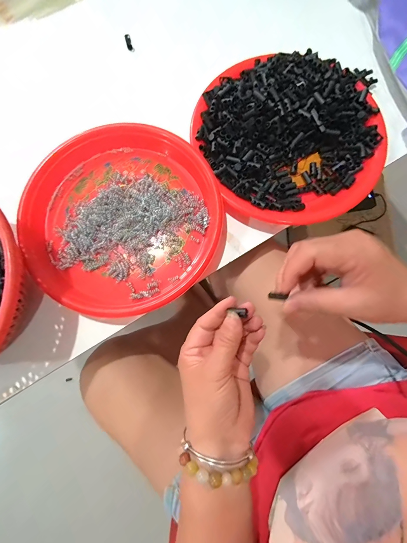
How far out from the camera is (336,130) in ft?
1.10

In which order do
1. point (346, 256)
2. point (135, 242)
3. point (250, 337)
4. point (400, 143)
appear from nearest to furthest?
point (346, 256), point (250, 337), point (135, 242), point (400, 143)

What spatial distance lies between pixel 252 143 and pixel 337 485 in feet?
1.19

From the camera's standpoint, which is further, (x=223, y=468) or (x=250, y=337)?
(x=250, y=337)

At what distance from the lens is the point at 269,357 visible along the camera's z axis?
390 millimetres

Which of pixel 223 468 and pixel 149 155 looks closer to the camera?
pixel 223 468

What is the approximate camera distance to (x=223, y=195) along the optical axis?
331 mm

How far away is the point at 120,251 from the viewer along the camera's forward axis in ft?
1.09

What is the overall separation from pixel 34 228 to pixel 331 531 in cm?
41.8

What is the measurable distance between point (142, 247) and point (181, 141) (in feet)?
0.49

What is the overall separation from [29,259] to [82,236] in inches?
2.61

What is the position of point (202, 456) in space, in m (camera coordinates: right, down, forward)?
(0.000, 0.148, 0.204)

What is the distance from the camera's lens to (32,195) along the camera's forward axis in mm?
336

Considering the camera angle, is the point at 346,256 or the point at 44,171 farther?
the point at 44,171

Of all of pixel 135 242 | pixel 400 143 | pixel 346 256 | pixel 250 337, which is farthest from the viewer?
pixel 400 143

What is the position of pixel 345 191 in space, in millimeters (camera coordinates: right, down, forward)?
(191, -108, 342)

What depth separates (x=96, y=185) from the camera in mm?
356

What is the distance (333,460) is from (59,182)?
17.47 inches

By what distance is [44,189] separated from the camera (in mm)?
347

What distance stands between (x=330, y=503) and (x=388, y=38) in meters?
0.57

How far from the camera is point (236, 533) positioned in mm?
205

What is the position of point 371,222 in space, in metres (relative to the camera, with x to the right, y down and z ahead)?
(0.529, -0.155, 0.800)

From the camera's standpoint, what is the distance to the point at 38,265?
316 mm
